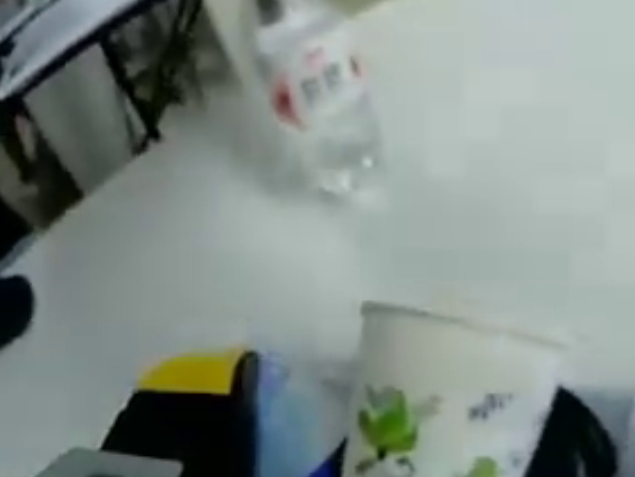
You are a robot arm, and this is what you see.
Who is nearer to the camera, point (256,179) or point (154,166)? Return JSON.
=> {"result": "point (256,179)"}
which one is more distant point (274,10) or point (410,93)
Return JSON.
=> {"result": "point (410,93)"}
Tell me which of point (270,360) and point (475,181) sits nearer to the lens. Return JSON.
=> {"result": "point (270,360)"}
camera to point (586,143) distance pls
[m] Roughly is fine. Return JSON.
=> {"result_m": 0.27}
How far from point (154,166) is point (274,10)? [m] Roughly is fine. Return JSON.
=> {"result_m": 0.25}
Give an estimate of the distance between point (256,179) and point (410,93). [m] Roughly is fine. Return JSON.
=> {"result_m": 0.14}
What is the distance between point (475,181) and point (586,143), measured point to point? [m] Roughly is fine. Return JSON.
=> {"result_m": 0.08}
